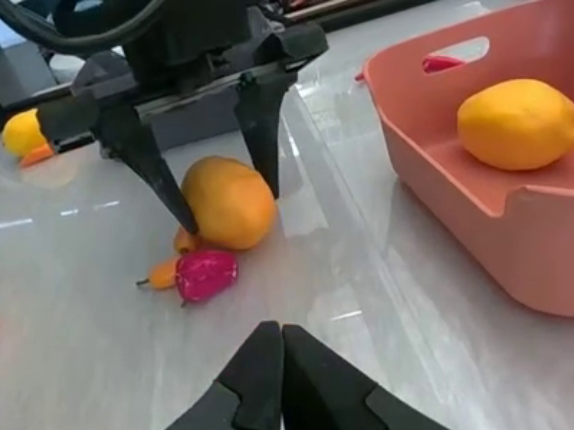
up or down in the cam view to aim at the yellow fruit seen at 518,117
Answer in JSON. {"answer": "up"}
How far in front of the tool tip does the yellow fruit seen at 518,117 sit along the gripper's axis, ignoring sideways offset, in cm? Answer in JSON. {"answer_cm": 18.9}
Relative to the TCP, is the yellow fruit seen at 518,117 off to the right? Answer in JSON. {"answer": true}
